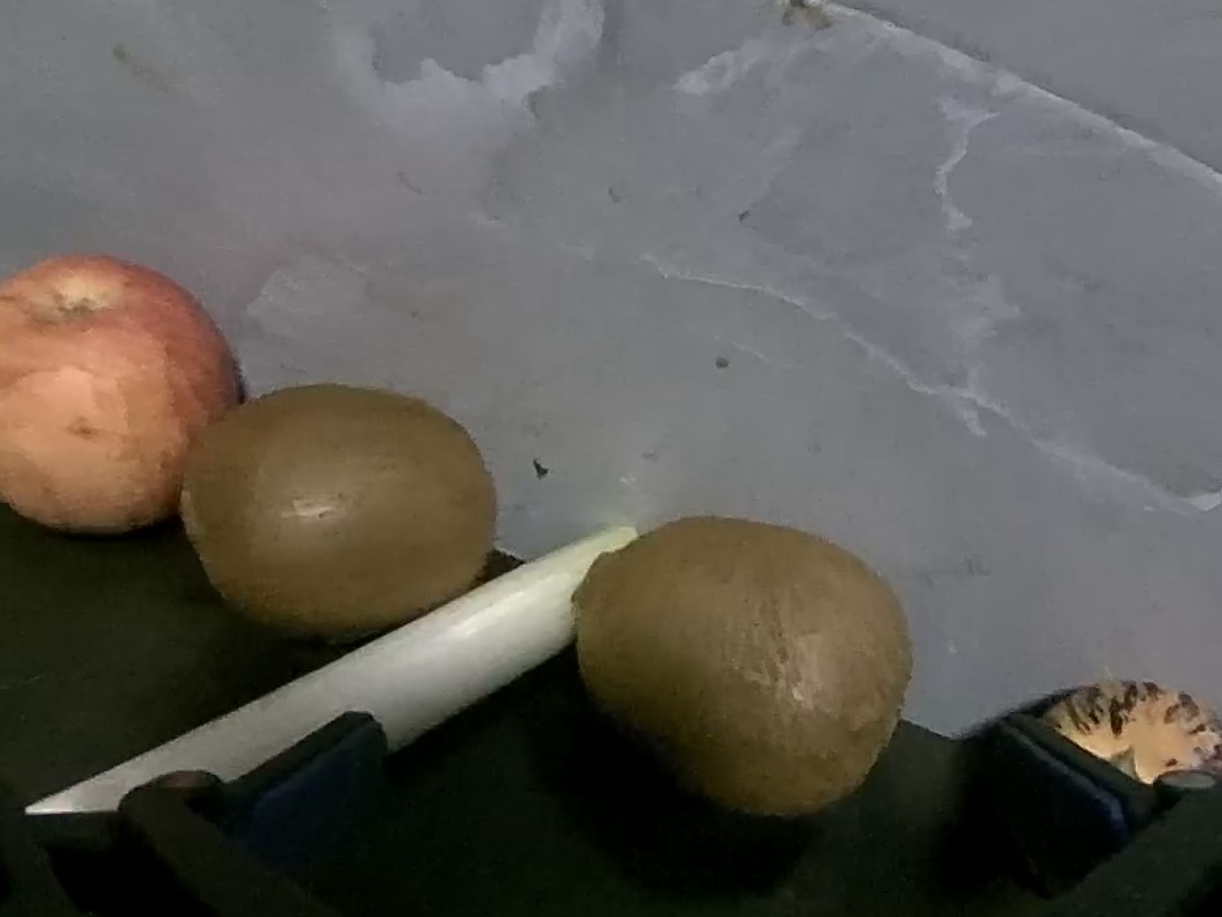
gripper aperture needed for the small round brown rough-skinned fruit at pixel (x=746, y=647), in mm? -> 66 millimetres
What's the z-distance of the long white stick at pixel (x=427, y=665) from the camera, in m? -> 0.176 metres
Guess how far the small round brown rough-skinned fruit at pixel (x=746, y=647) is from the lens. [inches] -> 6.8 inches
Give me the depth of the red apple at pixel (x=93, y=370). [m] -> 0.179 metres
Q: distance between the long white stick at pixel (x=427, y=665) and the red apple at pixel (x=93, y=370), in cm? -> 9.8 centimetres
